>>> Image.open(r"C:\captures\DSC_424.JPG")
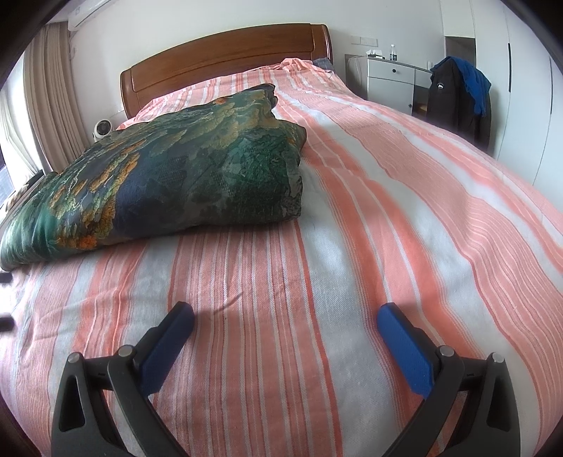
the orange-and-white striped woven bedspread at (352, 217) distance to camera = 14 cm.
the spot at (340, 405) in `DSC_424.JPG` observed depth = 7 cm.
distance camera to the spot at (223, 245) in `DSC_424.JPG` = 13 cm.
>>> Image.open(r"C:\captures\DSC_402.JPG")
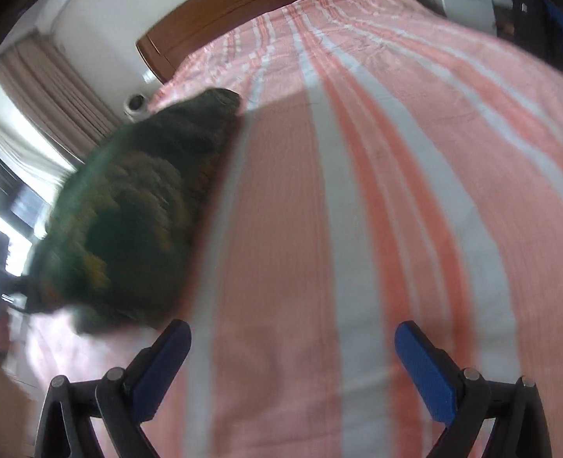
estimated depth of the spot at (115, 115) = 183 cm.
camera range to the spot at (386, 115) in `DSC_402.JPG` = 20 cm.
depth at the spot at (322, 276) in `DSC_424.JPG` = 11 cm.
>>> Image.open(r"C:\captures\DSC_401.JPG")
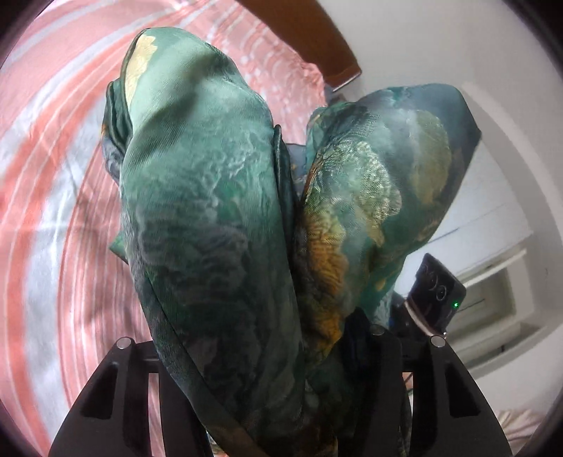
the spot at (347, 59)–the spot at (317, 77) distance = 41 cm.
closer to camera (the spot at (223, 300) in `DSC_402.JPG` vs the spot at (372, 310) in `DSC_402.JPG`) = The spot at (372, 310) in `DSC_402.JPG`.
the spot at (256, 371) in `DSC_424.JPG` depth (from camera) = 8 cm.
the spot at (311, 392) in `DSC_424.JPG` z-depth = 7 cm.
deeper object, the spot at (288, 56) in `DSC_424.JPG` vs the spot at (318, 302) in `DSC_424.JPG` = The spot at (288, 56) in `DSC_424.JPG`.
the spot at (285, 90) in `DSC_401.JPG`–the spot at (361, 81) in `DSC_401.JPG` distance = 139 cm.
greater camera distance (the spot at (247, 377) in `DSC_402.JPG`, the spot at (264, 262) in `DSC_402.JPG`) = The spot at (264, 262) in `DSC_402.JPG`.
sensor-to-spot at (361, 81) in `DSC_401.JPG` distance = 171 cm.
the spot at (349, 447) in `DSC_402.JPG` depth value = 7 cm.
